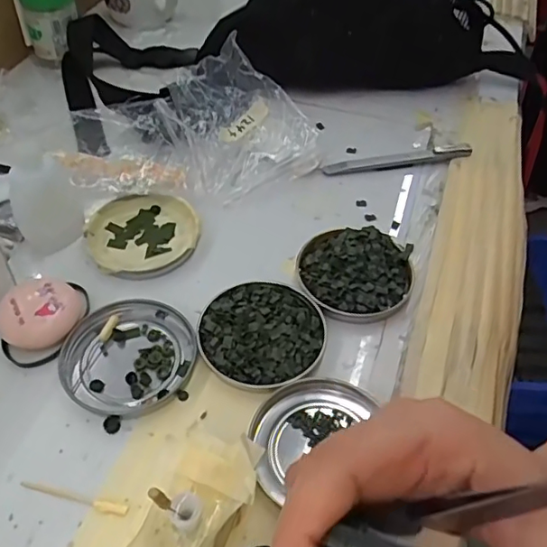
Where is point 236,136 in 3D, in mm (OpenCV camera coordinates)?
(-31, -112, 454)

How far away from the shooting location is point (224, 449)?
0.27 meters

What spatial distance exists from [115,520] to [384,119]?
1.306 feet

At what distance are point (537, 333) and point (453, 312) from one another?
810mm

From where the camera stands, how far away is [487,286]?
382 mm

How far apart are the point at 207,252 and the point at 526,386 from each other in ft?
2.44

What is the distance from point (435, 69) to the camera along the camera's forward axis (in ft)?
1.81

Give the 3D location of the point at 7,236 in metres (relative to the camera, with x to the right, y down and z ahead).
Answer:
(-0.192, -0.026, 0.400)

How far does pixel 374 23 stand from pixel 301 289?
1.014 feet

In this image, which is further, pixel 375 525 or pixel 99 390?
pixel 99 390

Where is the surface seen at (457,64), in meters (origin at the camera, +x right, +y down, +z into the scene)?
(0.179, -0.203, 0.538)

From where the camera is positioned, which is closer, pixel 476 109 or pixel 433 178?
pixel 433 178

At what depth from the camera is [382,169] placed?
464mm

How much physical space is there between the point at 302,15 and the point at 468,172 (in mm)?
243

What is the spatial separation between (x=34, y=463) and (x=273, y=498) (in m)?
0.13

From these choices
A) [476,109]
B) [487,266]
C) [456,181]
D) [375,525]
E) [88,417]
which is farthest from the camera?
[476,109]

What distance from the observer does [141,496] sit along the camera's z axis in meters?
0.29

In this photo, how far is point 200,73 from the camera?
1.602 feet

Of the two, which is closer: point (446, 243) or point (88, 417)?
point (88, 417)

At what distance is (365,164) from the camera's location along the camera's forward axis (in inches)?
18.23

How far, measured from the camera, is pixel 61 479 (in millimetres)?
291

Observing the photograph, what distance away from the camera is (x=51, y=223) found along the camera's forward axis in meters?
0.39

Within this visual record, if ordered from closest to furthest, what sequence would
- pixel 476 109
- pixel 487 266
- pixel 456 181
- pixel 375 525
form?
pixel 375 525, pixel 487 266, pixel 456 181, pixel 476 109
